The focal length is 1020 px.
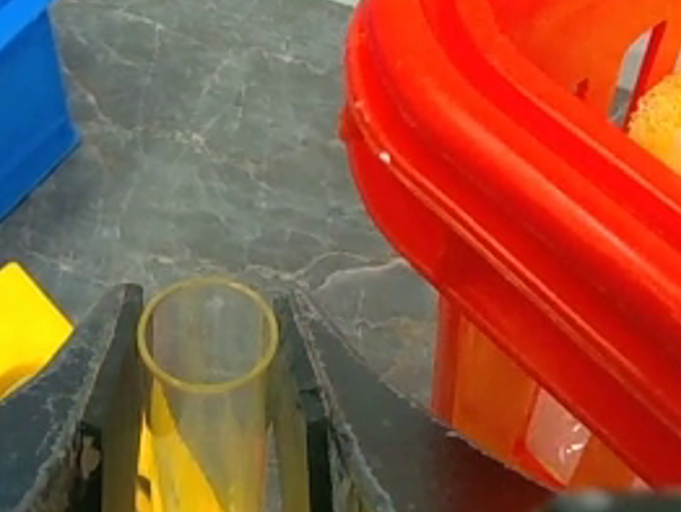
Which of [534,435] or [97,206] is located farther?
[97,206]

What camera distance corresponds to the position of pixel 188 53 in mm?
405

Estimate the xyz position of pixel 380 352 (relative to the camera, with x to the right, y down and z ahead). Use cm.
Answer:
(1.3, 3.2, 34.4)

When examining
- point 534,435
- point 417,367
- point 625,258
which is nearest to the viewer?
point 625,258

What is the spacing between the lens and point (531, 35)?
114mm

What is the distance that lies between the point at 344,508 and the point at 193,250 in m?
0.283

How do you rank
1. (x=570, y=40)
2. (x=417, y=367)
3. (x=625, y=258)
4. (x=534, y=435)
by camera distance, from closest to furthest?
1. (x=625, y=258)
2. (x=570, y=40)
3. (x=534, y=435)
4. (x=417, y=367)

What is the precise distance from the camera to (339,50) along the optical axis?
412mm

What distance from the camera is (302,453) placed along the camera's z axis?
0.102m

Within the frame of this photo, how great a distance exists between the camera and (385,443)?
0.305 feet

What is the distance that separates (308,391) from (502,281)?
2.4cm

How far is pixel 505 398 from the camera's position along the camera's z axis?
0.479ft

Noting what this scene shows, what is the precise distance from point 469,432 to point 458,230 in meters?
0.075

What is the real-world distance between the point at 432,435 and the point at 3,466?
38mm

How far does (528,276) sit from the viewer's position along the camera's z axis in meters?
0.090

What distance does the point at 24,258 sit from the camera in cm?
34.9

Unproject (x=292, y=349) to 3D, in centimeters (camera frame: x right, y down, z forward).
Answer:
(-0.6, 1.1, 12.1)

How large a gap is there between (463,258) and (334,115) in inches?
11.85

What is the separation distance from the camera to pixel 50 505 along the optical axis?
0.248 feet

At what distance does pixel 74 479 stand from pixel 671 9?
101 mm

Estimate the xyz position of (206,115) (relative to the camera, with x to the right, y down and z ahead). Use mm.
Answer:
(-52, -54, 389)

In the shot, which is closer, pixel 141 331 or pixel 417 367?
pixel 141 331

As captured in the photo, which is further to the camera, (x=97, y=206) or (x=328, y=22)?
(x=328, y=22)
